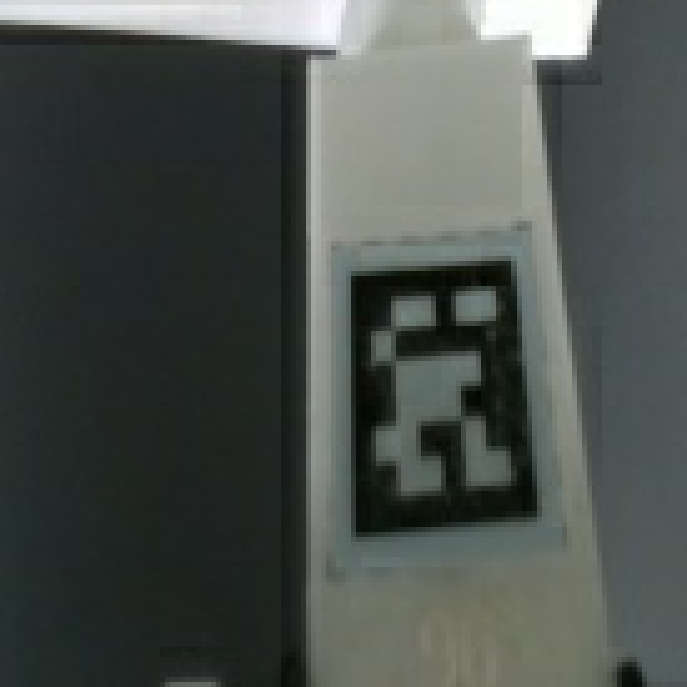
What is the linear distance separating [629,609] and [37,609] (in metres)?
0.23

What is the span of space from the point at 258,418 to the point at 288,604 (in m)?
0.06

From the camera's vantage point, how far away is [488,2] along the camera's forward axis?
0.18m

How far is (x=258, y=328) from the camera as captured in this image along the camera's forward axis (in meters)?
0.25

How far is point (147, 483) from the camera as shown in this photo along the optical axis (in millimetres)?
277

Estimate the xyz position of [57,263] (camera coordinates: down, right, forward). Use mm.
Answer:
(-13, -83, 238)

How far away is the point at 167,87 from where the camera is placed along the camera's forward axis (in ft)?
0.71

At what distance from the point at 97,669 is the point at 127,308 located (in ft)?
0.36

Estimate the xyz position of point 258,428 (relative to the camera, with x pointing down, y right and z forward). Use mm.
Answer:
(16, -28, 268)

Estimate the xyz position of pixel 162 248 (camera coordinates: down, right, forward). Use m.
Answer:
(-0.016, -0.052, 0.237)

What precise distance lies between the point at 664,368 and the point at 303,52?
13.9cm

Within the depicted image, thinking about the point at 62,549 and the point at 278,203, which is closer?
the point at 278,203

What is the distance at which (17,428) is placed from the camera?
0.26 meters

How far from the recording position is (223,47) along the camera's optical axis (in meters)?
0.21

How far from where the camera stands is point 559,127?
0.22 meters

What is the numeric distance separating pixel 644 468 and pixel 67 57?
20.7 centimetres

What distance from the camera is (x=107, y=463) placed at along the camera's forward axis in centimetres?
27.2

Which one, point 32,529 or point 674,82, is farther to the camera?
point 32,529

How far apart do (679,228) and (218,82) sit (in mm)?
141

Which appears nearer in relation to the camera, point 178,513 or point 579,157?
point 579,157

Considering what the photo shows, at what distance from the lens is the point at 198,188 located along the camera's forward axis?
0.23 metres
